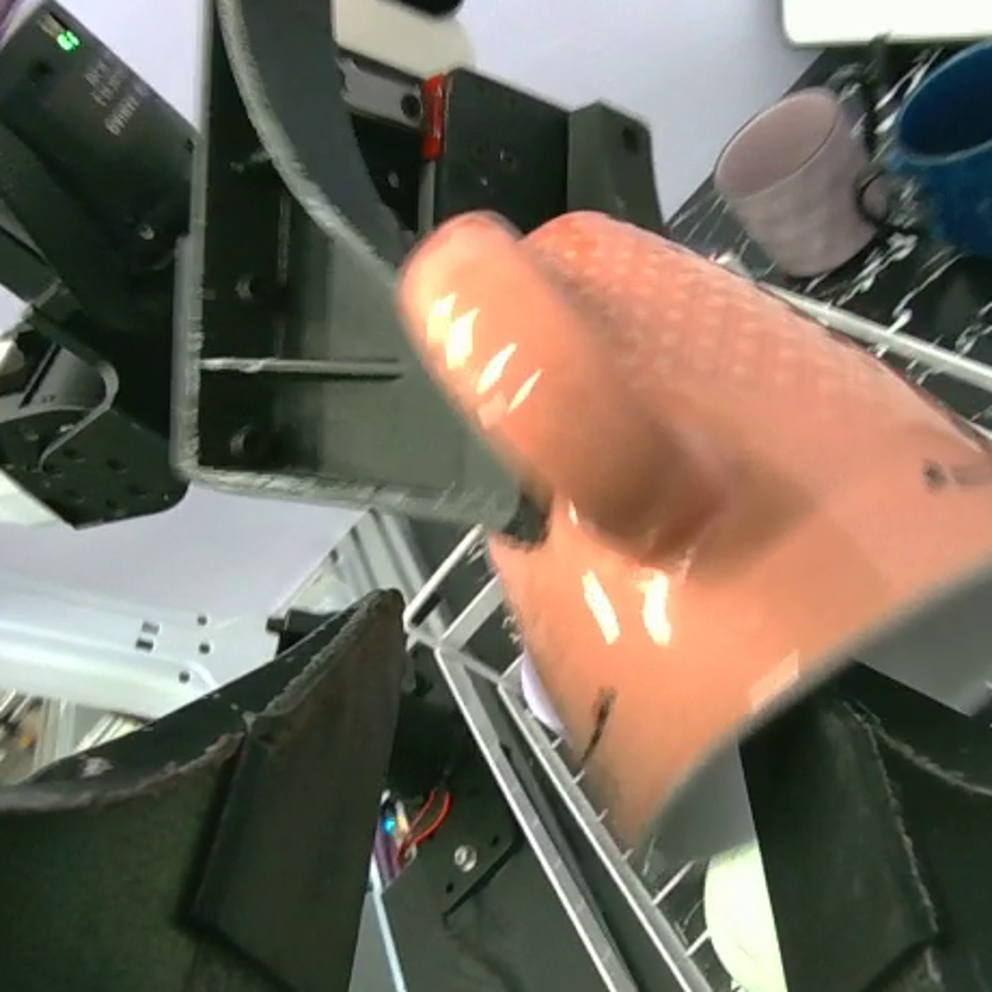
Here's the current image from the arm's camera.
With the rack @ (660, 889) as the fixed target, is the terracotta cup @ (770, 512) moved down or up in the image? Return JSON.
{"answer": "down"}
does moving the terracotta cup to the rack @ (660, 889) mean bringing it closer to the camera or farther from the camera? Return JSON.
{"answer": "farther"}
If the goal is to move the gripper away from the terracotta cup, is the correct sideways direction left or right? Return JSON.
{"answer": "left"}
Is the rack @ (660, 889) positioned to the right of the end effector? Return JSON.
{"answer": true}
